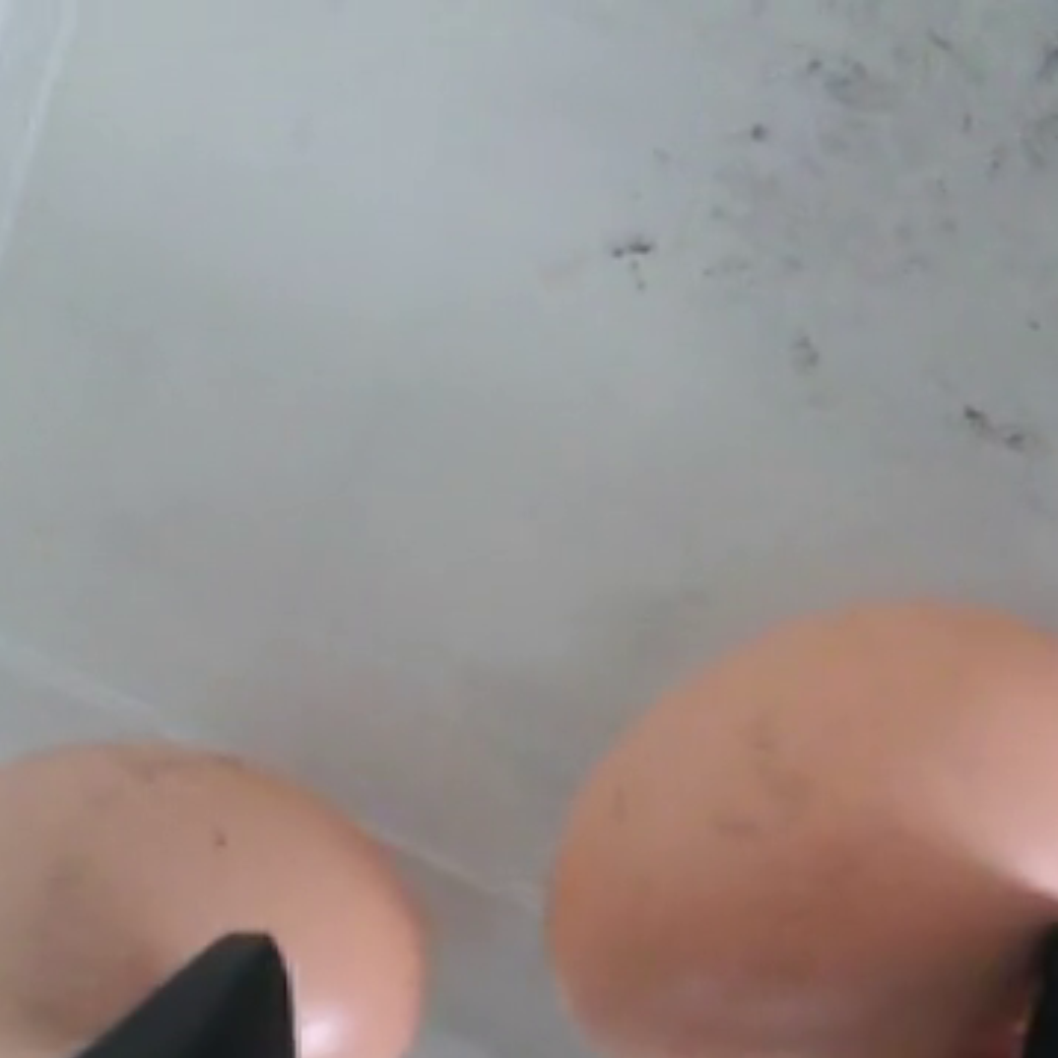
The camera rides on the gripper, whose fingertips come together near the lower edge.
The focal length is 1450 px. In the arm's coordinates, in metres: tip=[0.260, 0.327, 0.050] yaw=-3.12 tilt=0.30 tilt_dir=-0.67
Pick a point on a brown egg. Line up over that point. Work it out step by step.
Brown egg: at (19, 914)
Where the gripper would land: (678, 1011)
Error right in the image: about -0.061 m
Error up in the image: about 0.003 m
Image right, in the arm's axes = (cos(yaw), sin(yaw)) = (cos(-3.12), sin(-3.12)) = (-1.000, -0.022)
Image up, in the arm's axes = (-sin(yaw), cos(yaw)) = (0.022, -1.000)
Move = error right * image right + error up * image up = -0.061 * (-1.000, -0.022) + 0.003 * (0.022, -1.000) = (0.061, -0.002) m
New position = tip + move = (0.260, 0.327) + (0.061, -0.002) = (0.321, 0.325) m
Distance to move = sqrt(0.061^2 + (-0.002)^2) = 0.061 m
Lined up already (within 0.02 m)? 0.061 >= 0.02, so no
